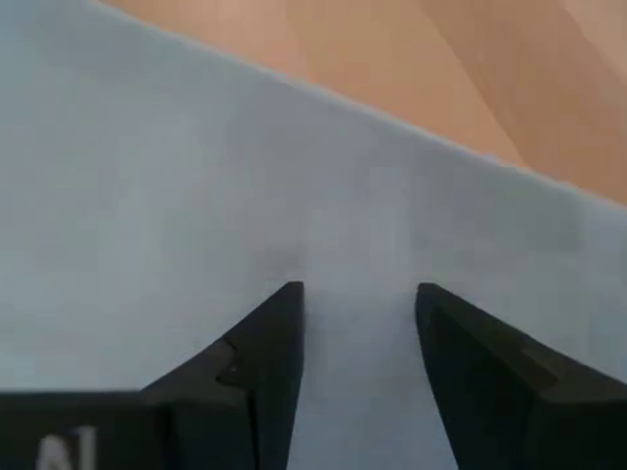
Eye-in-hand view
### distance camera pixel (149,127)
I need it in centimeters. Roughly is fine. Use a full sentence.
Pixel (149,127) has a depth from the camera of 13 centimeters.

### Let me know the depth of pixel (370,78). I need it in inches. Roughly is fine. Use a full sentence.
The depth of pixel (370,78) is 5 inches.

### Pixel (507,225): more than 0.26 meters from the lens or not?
nope

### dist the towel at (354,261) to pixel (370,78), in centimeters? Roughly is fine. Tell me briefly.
Straight-line distance, the towel at (354,261) to pixel (370,78): 6 centimeters.

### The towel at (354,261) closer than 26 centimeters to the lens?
yep

